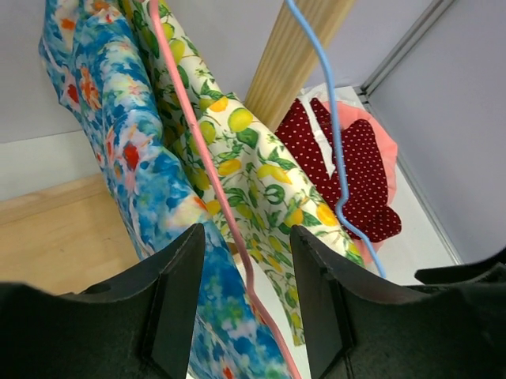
Increasing the gripper's distance from the lemon-print garment at (273, 197) requires a lateral move to the left.
Since the lemon-print garment at (273, 197) won't move, the blue floral garment at (88, 51) must go to the right in the image to meet it.
Vertical direction of the blue floral garment at (88, 51) from the lemon-print garment at (273, 197) in the frame: up
